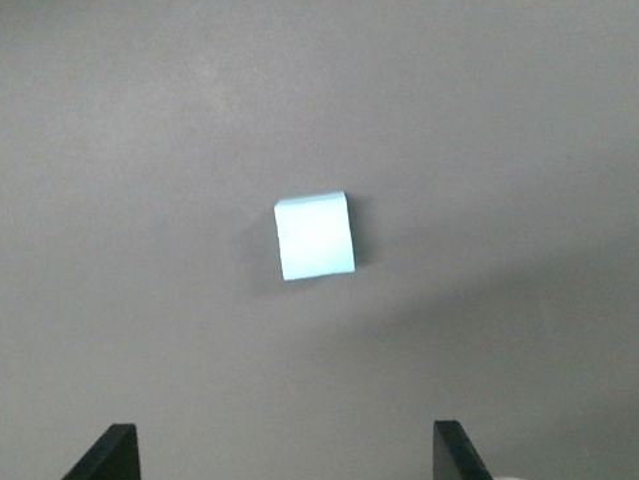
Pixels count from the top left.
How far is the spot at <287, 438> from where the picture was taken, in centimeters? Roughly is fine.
Around 49 cm.
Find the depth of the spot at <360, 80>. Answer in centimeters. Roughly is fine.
Around 44 cm.
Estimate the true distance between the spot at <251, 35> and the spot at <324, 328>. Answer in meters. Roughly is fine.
Around 0.27 m.
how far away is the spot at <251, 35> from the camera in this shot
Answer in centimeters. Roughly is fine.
Around 44 cm.
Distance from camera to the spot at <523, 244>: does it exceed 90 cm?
No.
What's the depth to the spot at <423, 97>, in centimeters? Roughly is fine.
Around 44 cm.
